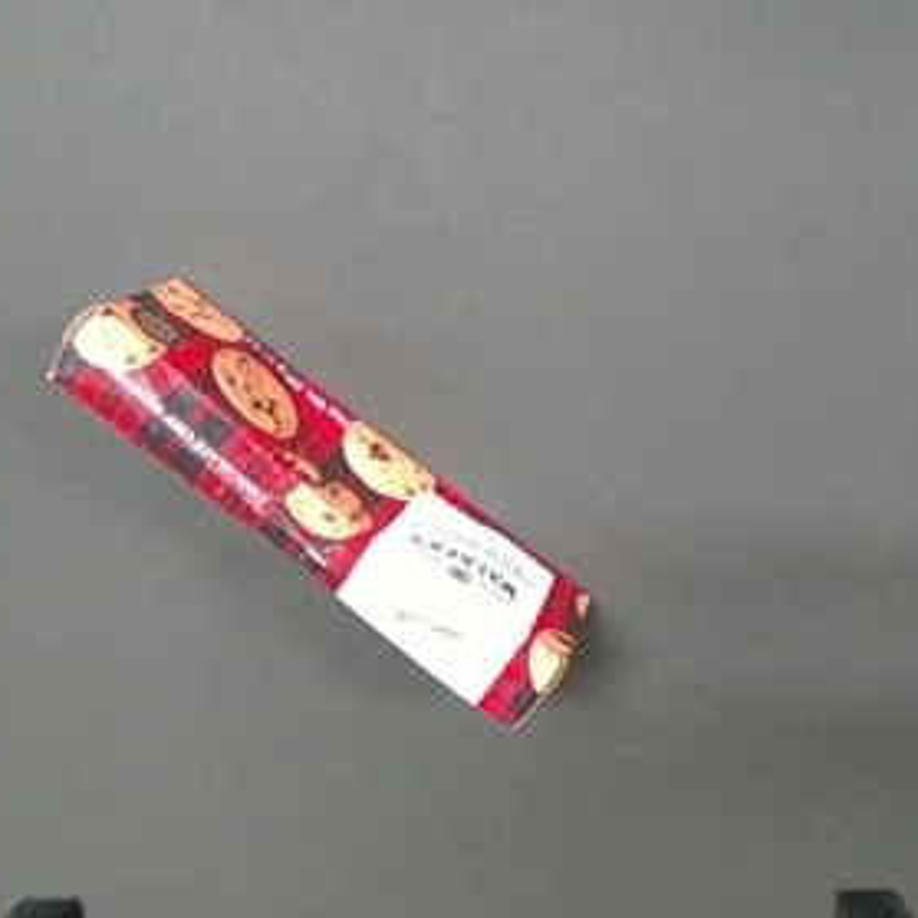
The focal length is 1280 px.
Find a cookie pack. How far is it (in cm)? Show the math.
Position in the image: (159, 360)
Endpoints: (94, 311), (562, 673)
Span in pixels = sqrt((562 - 94)^2 + (673 - 311)^2) = 592 px
True span: about 24.3 cm
Depth = focal length * true span / span in pixels = 1280 * 24.3 / 592 = 52.5 cm
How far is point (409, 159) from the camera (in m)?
0.542
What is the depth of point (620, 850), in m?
0.611
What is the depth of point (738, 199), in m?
0.544
